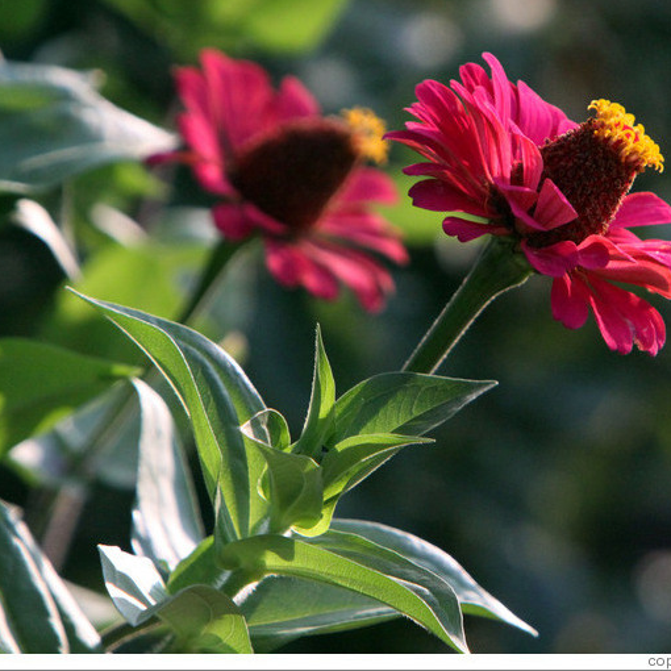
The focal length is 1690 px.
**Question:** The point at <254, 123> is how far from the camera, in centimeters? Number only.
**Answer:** 51.2

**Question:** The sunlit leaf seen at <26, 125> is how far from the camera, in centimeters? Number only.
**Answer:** 44.7

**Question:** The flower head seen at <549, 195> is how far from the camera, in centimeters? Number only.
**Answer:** 35.9

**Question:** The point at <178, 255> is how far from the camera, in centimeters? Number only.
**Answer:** 55.0

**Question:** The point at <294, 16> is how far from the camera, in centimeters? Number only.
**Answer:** 59.3

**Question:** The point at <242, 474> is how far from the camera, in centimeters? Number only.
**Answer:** 35.4

